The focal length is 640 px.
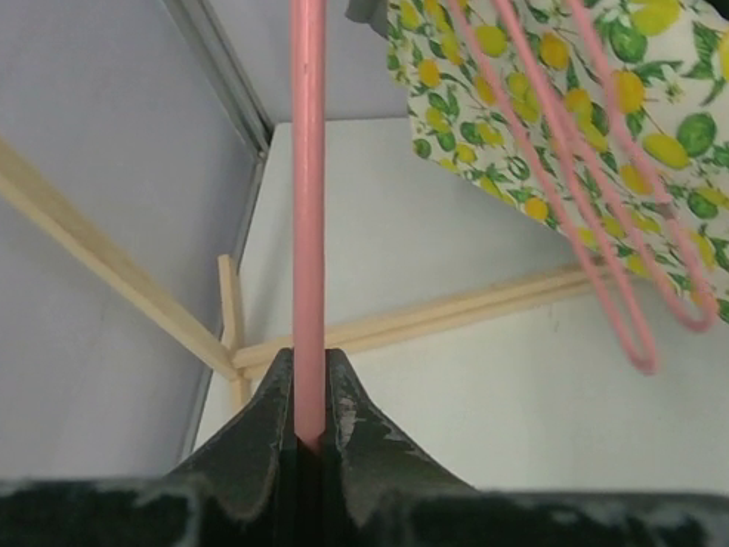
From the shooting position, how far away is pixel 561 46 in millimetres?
353

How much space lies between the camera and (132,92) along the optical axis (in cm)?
57.0

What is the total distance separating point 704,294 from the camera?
394mm

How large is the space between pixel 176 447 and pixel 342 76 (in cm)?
44.1

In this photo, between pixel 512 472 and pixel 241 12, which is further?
pixel 241 12

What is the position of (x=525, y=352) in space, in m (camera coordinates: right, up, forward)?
(0.147, -0.073, 0.598)

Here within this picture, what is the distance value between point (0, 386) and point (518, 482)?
415 mm

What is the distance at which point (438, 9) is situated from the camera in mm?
420

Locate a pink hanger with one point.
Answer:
(308,145)

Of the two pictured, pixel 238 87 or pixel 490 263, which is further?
pixel 238 87

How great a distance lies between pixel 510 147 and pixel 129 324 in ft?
1.20

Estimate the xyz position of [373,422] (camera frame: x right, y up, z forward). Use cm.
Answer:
(0.1, -2.3, 9.8)

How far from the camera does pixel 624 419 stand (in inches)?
21.79

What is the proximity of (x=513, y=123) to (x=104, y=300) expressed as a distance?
365 mm

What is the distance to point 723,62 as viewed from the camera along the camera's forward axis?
0.29 meters

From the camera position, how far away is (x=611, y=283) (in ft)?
2.00

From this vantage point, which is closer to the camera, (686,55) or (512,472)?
(686,55)

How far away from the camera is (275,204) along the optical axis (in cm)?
73.8
